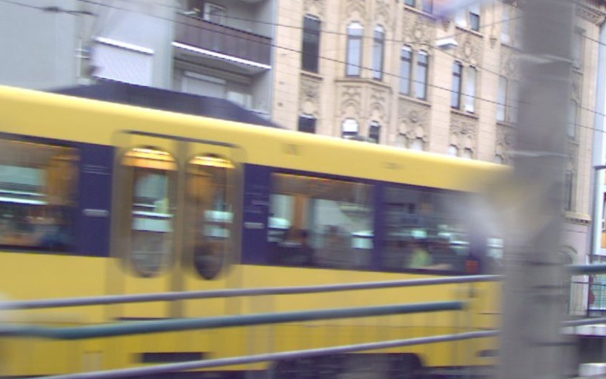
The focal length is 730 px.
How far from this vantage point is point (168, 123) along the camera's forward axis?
889 cm

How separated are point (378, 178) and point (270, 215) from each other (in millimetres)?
1688

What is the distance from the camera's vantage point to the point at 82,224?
850 cm

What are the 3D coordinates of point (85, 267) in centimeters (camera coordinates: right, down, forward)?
(-241, 84, 831)

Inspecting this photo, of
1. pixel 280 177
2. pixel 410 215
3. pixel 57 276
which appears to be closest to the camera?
pixel 57 276

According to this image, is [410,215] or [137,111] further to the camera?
[410,215]

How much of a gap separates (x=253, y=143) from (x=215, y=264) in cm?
246

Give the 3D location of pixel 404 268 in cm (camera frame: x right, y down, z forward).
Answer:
(143, 107, 1023)

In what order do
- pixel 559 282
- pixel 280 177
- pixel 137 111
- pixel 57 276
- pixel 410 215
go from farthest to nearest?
pixel 410 215
pixel 280 177
pixel 137 111
pixel 57 276
pixel 559 282

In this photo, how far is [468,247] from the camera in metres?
10.8

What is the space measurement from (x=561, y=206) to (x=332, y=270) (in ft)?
21.5

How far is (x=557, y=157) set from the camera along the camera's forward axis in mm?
3244

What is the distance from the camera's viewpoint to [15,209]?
8.12 m

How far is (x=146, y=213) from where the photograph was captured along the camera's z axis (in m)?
8.66

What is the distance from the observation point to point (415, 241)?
11305 millimetres

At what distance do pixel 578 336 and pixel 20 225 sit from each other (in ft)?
20.8

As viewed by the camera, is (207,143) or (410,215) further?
(410,215)

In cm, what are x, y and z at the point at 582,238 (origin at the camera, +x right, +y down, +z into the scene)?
(126, 21, 322)

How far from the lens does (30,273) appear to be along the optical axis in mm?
8058

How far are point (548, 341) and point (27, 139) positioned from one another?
6.53 metres

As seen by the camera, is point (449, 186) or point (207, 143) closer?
point (207, 143)

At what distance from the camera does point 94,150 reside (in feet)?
27.8

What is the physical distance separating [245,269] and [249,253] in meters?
0.22
